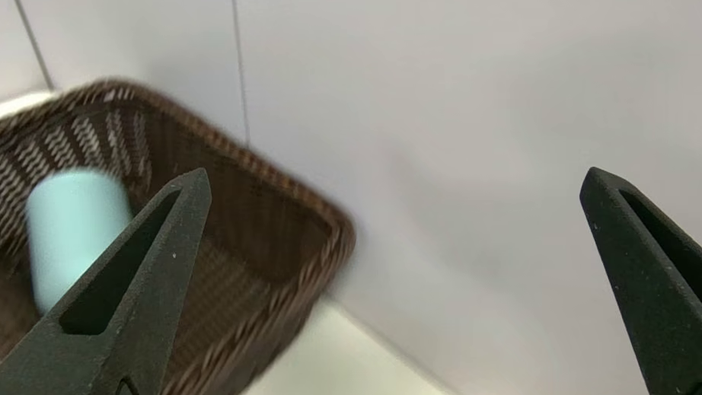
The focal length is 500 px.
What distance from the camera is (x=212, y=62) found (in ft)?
1.147

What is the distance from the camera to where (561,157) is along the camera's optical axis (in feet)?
0.664

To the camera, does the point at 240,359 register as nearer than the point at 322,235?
Yes

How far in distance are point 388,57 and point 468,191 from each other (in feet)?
0.250

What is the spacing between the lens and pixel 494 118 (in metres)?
0.215

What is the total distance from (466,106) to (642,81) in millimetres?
72

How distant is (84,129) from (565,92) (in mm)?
392

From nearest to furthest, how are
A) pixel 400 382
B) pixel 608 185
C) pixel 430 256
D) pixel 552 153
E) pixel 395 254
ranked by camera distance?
pixel 608 185 → pixel 552 153 → pixel 430 256 → pixel 395 254 → pixel 400 382

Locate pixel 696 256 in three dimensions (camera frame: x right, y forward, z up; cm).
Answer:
(6.1, 8.7, -1.1)

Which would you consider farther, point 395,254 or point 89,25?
point 89,25

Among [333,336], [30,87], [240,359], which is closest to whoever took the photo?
[240,359]

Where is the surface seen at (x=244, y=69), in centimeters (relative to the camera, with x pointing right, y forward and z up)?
(-7.1, 32.7, 8.4)

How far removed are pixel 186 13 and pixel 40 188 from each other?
0.538 ft

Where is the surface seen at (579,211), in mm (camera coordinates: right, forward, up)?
(97, 209, -6)

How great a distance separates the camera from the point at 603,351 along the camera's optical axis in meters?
0.237

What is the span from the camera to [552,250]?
0.749ft

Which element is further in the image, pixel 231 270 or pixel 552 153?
pixel 231 270

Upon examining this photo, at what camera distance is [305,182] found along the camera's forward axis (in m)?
0.343

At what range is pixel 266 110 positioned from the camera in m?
0.333

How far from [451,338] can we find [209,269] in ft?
0.674

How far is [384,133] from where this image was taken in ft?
0.877

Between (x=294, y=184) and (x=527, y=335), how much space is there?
17.6 cm

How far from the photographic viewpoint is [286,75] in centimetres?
30.0
